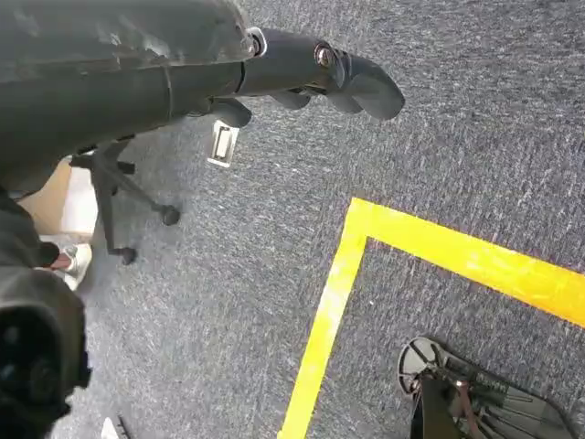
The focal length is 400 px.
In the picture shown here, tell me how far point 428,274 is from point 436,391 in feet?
0.67

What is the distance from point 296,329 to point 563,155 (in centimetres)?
63.0

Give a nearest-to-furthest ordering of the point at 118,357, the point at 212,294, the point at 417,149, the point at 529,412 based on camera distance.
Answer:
the point at 529,412 → the point at 417,149 → the point at 212,294 → the point at 118,357

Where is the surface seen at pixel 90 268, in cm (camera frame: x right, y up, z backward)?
(-106.4, -25.8, -209.1)

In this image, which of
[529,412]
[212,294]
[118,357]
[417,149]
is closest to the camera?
[529,412]

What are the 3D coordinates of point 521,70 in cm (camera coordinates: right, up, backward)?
(35.5, 23.0, -60.7)

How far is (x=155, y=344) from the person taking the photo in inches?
57.47

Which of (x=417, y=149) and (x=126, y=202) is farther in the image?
(x=126, y=202)

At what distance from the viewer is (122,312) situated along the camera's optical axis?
1.71 meters

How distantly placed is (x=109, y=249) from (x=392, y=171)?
4.720ft

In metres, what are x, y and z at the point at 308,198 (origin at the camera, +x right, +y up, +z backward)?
(0.038, 0.048, -0.934)

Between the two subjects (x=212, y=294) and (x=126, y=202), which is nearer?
(x=212, y=294)

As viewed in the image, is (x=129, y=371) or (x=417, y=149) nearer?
(x=417, y=149)

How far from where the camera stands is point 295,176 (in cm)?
97.4

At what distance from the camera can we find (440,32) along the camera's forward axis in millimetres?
717

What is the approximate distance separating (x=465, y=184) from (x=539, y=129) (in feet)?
0.43

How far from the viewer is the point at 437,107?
0.71 metres

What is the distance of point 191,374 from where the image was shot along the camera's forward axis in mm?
1256

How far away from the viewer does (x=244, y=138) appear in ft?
3.77

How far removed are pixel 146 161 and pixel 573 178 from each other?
59.14 inches

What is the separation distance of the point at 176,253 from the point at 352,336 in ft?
2.65

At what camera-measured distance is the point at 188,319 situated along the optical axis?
129.7 cm

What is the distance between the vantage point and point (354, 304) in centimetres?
80.3
